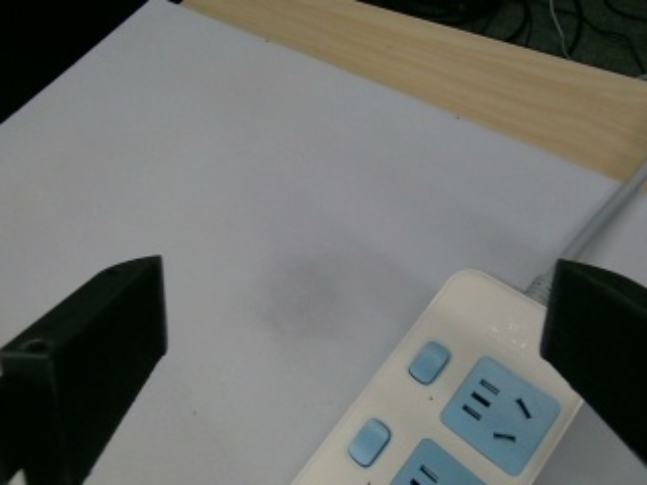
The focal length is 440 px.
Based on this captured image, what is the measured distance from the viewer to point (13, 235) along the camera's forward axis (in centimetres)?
35.7

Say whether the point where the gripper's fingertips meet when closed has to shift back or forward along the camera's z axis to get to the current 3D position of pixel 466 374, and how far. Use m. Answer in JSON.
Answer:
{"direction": "forward", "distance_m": 0.072}

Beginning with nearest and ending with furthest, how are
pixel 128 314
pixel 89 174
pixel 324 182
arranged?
1. pixel 128 314
2. pixel 324 182
3. pixel 89 174

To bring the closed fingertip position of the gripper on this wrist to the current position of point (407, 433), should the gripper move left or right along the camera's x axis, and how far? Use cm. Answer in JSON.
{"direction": "right", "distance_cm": 2.9}

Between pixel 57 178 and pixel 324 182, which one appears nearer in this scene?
pixel 324 182

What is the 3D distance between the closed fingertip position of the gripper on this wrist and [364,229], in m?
0.156

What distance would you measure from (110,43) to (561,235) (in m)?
0.484

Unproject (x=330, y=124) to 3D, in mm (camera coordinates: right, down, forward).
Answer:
(5, -86, 318)

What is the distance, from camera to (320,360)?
0.233 m

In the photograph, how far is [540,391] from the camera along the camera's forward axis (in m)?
0.175

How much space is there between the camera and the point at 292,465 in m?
0.211

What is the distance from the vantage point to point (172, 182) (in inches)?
13.16

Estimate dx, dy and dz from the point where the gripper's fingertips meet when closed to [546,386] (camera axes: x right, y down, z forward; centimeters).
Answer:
(8.3, 5.1, 6.3)

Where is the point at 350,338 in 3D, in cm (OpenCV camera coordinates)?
(1.4, 5.1, 23.5)

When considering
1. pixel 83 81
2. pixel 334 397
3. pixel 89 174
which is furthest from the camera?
pixel 83 81

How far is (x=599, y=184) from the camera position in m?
0.242

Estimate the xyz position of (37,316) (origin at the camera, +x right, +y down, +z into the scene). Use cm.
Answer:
(-20.4, 5.3, 30.5)

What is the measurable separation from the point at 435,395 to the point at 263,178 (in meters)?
0.189

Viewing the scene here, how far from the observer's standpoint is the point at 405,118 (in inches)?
11.91

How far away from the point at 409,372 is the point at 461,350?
0.024m

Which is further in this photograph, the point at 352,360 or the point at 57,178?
the point at 57,178

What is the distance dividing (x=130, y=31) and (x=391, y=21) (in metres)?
0.288

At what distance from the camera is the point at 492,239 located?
24.2 centimetres

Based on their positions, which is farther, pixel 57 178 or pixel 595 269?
pixel 57 178

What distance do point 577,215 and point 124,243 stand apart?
292mm

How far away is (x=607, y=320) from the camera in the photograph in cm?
8.3

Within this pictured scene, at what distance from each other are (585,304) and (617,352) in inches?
0.42
